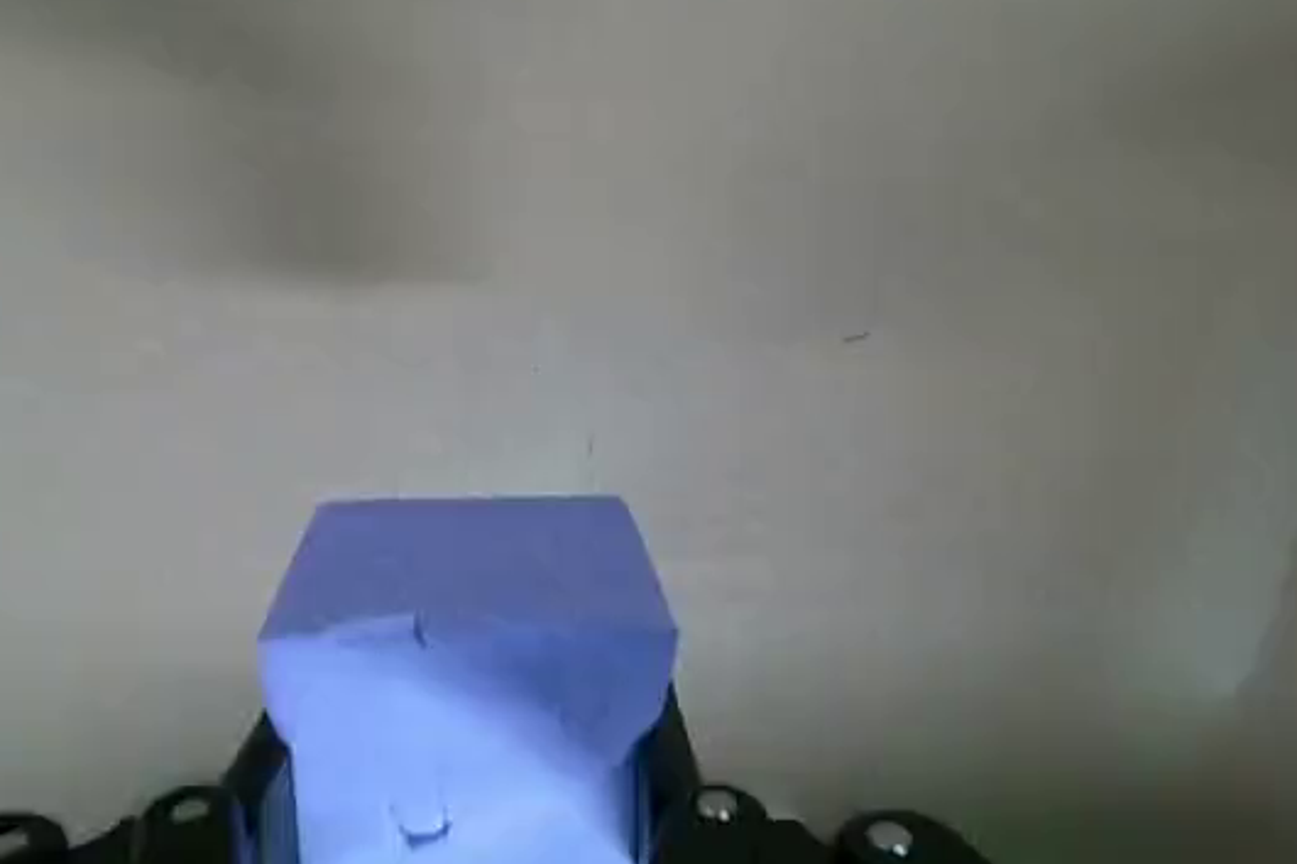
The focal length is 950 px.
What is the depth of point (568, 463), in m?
0.335
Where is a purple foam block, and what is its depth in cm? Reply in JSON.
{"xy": [468, 654], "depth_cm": 12.8}
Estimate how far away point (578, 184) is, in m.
0.312
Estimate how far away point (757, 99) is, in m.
0.315
